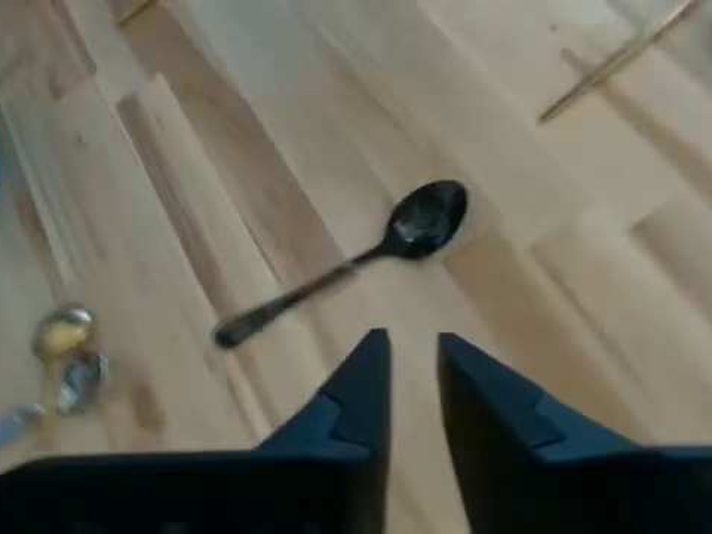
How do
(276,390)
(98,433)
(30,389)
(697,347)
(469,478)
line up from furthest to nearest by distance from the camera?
1. (30,389)
2. (98,433)
3. (276,390)
4. (697,347)
5. (469,478)

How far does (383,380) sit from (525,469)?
0.028 meters

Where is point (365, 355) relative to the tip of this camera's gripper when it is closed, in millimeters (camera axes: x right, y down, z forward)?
(-14, -3, -21)

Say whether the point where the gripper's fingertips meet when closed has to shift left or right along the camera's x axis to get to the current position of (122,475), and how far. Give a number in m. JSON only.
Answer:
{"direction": "left", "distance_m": 0.032}

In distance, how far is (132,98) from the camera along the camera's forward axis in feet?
1.226

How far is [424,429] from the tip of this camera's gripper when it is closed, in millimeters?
160

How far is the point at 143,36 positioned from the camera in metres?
0.389

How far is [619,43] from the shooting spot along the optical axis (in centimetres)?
28.1

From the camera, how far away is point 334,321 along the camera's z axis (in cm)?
28.2

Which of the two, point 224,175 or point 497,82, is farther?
point 224,175

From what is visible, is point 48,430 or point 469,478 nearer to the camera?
point 469,478

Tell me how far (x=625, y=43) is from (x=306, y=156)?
207mm

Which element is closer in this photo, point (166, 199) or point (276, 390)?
point (276, 390)

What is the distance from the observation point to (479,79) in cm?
30.0

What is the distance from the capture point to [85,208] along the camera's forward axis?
0.356 meters

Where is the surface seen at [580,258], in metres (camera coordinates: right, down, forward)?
(0.121, -0.004, 0.254)

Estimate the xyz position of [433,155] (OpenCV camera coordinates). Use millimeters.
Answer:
(48, -69, 294)

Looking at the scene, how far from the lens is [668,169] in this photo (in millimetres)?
254

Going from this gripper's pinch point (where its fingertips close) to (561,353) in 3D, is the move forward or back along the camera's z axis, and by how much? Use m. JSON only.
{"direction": "forward", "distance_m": 0.136}

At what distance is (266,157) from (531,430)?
293 millimetres

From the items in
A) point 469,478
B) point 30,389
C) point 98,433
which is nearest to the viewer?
point 469,478

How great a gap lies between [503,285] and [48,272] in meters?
0.311

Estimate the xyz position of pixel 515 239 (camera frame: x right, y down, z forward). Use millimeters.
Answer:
(90, -15, 267)

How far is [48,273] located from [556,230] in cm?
34.0

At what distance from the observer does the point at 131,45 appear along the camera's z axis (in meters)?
0.390

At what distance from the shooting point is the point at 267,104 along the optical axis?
1.110 feet

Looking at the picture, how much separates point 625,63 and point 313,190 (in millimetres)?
203
